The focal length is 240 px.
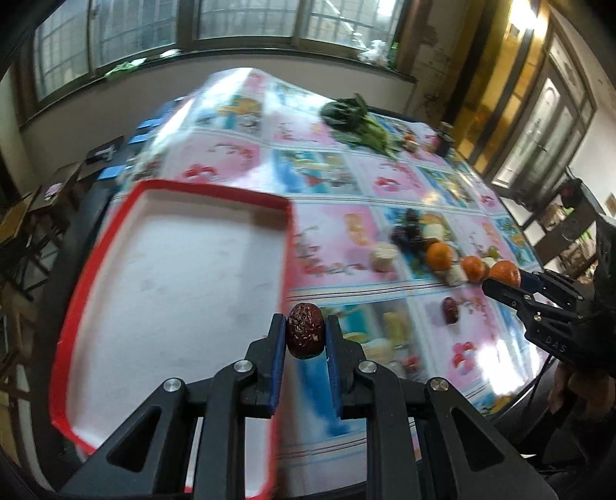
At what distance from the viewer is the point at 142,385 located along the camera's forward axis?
0.145m

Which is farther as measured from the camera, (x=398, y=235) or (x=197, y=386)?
(x=398, y=235)

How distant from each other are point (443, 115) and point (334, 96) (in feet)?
2.531

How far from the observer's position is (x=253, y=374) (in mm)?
74

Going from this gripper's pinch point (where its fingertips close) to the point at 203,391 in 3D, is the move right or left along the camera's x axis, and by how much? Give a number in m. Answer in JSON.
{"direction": "left", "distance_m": 0.035}

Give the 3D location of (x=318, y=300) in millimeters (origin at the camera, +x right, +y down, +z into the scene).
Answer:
(13, 39, 230)

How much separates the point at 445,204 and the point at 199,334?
1.414 feet

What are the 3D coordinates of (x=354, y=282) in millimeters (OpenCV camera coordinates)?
(52, 24, 248)

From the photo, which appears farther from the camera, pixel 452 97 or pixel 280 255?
pixel 452 97

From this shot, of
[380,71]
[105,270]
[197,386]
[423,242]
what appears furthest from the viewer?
[380,71]

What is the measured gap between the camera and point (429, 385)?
0.065 metres

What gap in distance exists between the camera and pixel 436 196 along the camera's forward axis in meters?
0.384

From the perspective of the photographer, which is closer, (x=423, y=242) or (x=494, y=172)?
(x=423, y=242)

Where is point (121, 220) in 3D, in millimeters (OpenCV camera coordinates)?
(-212, -45, 210)

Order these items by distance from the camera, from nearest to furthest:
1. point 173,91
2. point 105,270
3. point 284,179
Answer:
point 105,270 < point 284,179 < point 173,91

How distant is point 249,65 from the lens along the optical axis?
35.35 inches

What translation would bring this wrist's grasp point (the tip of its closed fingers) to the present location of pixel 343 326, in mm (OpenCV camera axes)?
(36, 28, 87)

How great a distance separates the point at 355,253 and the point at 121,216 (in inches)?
10.99

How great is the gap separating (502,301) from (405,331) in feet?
0.344

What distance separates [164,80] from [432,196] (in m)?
1.360

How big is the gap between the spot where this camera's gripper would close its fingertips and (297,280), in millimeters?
110

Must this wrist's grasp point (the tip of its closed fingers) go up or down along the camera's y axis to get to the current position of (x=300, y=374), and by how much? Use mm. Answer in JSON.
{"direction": "down", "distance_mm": 62}

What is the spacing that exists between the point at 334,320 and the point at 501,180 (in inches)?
123.81

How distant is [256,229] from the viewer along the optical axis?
0.264 metres

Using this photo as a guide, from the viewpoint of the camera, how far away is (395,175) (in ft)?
1.297

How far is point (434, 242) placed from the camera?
10.90 inches

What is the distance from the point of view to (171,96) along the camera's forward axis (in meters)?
0.908
